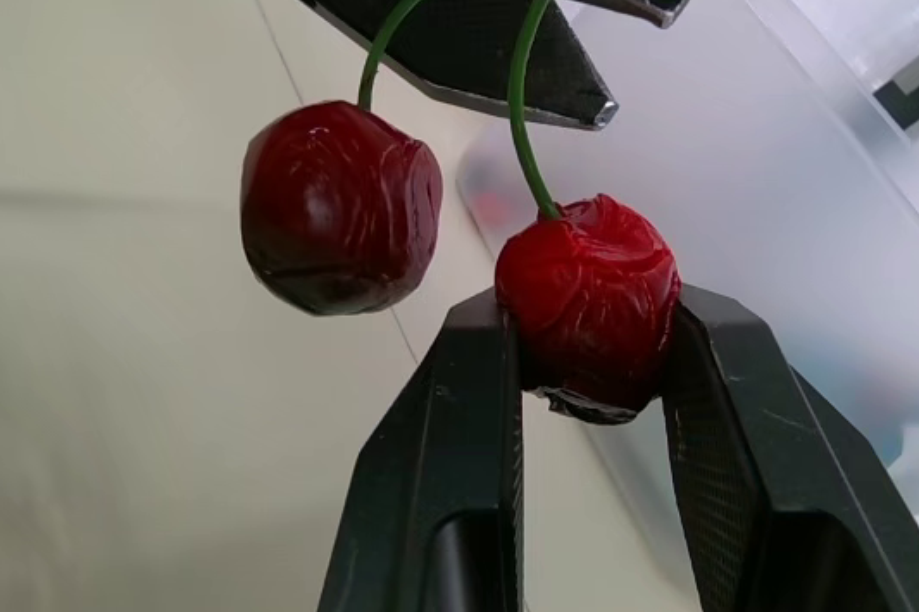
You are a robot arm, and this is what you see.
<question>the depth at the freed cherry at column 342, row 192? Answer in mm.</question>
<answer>87</answer>
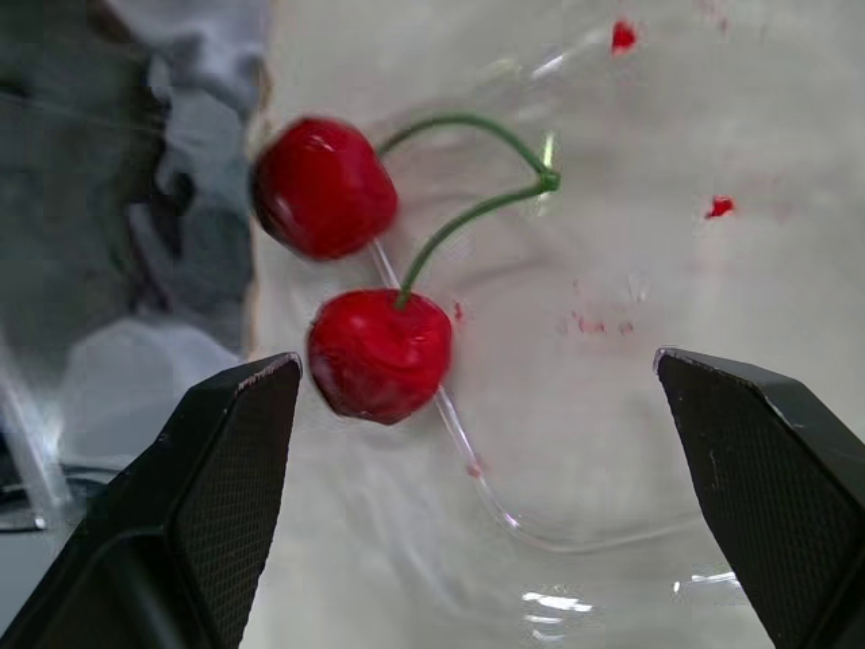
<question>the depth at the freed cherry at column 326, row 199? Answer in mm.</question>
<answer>109</answer>
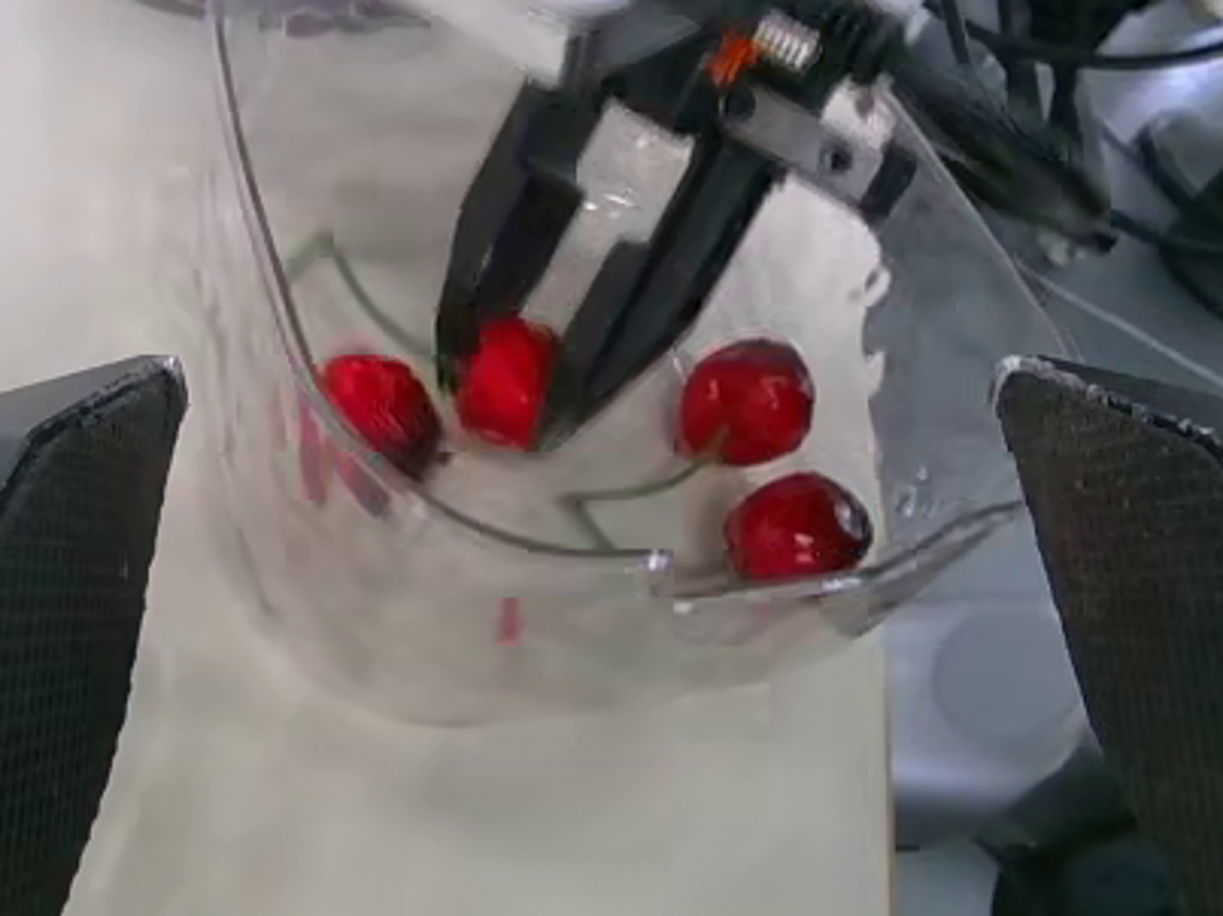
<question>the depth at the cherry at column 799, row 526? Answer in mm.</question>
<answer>240</answer>
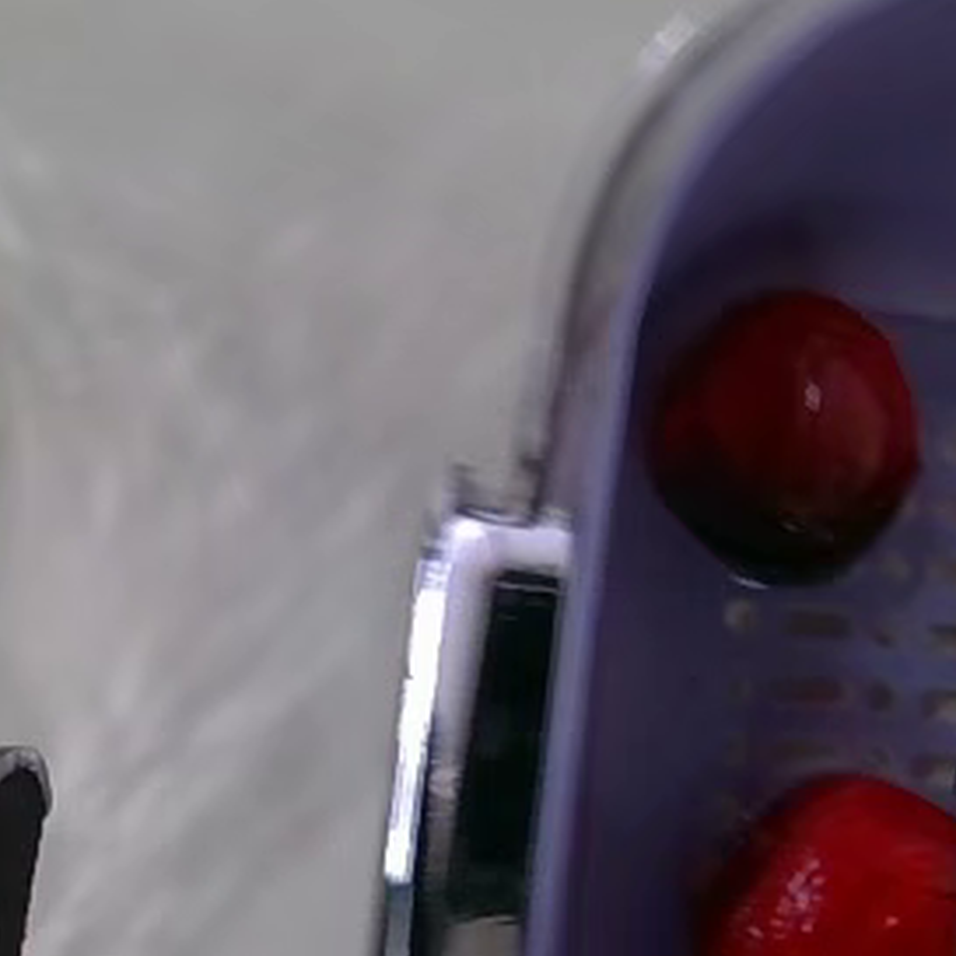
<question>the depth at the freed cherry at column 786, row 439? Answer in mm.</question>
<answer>146</answer>
